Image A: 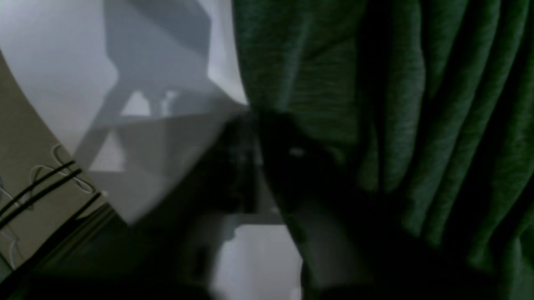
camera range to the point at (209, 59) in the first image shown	9.7 centimeters.
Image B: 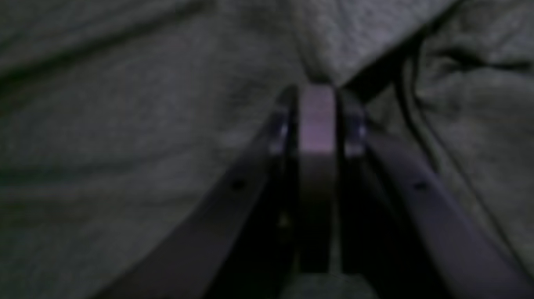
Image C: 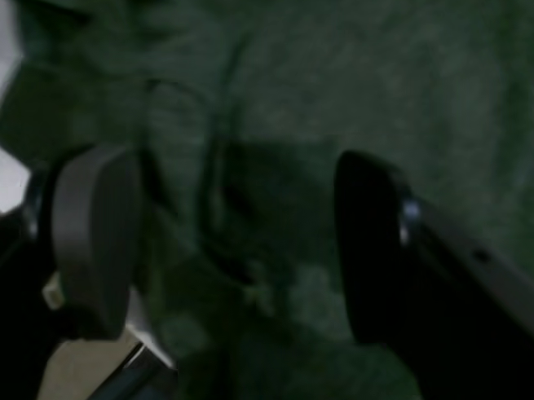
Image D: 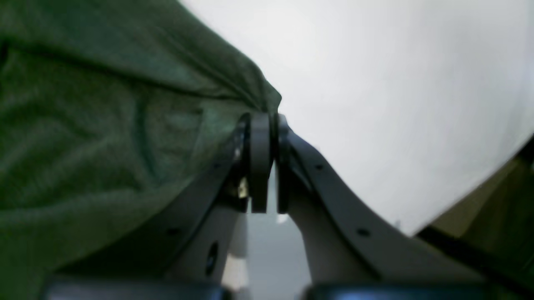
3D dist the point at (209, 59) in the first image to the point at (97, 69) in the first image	4.9 centimeters.
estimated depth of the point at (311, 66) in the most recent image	16.5 centimeters.
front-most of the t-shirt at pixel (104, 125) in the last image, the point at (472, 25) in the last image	The t-shirt at pixel (104, 125) in the last image.
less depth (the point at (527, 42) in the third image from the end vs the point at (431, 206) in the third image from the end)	The point at (431, 206) in the third image from the end.
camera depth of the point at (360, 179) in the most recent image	18.1 centimeters.
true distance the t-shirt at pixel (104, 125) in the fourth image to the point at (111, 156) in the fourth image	1.8 centimeters.
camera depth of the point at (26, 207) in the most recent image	12.5 centimeters.
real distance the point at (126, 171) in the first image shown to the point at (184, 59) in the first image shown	6.5 centimeters.
